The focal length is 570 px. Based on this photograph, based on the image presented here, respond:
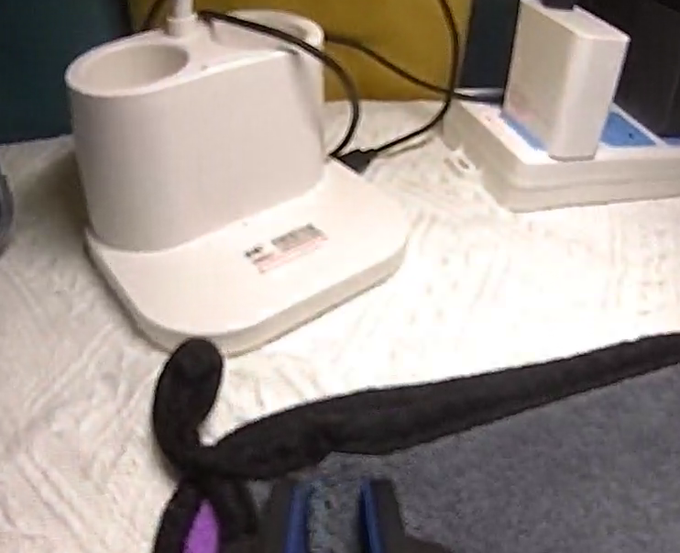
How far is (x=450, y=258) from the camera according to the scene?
19.5 centimetres

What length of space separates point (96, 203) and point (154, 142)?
3.5 cm

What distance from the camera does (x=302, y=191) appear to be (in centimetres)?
20.4

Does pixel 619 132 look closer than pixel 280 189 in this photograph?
No

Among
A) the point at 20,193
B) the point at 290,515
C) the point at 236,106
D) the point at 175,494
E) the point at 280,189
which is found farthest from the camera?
the point at 20,193

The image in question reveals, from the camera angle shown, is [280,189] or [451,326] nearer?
[451,326]

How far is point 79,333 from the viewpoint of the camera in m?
0.164

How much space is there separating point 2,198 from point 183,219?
0.241 ft

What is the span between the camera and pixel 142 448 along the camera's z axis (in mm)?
136

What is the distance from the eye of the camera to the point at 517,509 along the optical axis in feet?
0.391

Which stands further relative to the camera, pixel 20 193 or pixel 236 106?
pixel 20 193

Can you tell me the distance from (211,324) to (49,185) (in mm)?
126

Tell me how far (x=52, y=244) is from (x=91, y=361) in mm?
66

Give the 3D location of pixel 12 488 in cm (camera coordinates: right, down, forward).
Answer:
(-8.7, 5.3, 12.2)

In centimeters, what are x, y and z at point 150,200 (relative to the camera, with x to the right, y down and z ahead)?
(-5.9, -2.5, 16.9)

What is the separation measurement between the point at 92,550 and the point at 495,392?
112 mm

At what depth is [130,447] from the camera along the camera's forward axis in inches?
5.33

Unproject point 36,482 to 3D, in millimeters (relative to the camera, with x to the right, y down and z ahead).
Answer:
(-80, 52, 124)

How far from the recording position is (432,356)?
162mm

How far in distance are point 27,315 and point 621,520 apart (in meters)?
0.189

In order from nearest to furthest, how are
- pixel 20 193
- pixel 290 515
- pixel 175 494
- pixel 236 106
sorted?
pixel 290 515, pixel 175 494, pixel 236 106, pixel 20 193

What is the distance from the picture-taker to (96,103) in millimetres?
148

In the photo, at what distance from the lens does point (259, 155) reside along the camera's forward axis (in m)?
0.181
